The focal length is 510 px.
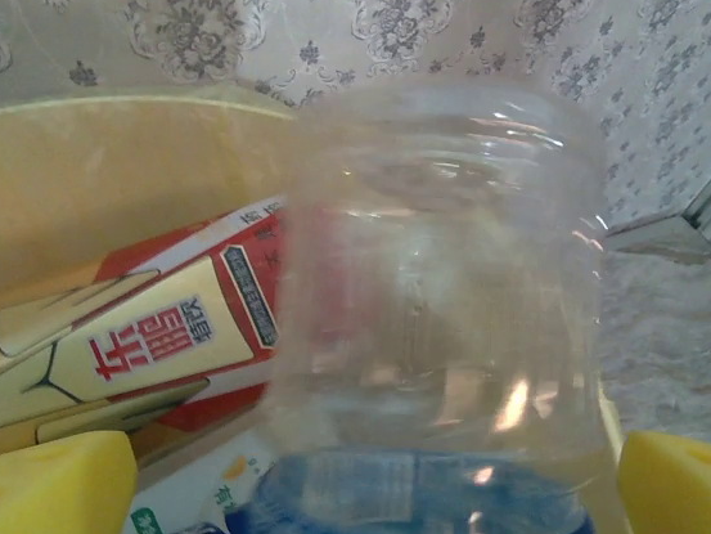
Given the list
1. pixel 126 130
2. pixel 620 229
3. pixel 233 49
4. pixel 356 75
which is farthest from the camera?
pixel 620 229

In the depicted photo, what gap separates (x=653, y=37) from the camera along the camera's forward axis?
395 mm

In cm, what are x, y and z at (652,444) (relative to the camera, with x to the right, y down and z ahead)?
(4.9, 2.9, 8.1)

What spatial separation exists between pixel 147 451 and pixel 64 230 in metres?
0.11

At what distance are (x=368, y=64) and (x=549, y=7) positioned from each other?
13.2cm

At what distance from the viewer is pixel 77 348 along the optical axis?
14.0cm

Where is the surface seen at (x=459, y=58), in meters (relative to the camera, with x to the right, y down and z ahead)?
(0.069, -0.137, 0.331)

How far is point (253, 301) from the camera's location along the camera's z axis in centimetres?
16.6

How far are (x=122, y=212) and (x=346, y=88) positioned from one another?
0.517 feet

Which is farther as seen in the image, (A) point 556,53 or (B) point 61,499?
(A) point 556,53

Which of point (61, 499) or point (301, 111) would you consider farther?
point (301, 111)

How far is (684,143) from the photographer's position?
21.74 inches

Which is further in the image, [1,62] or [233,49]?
[233,49]

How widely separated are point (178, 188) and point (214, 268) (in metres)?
0.07

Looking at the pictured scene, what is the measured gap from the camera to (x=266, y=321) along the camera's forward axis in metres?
0.17

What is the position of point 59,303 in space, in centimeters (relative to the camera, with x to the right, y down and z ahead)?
(-8.6, 1.1, 14.8)

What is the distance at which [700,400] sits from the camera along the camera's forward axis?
492 millimetres

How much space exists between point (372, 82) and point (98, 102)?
17.5 cm

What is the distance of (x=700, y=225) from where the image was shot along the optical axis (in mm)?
701

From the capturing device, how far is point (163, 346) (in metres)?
0.15

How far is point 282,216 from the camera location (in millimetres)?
185

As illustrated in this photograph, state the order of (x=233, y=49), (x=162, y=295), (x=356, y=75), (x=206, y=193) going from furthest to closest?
(x=356, y=75)
(x=233, y=49)
(x=206, y=193)
(x=162, y=295)
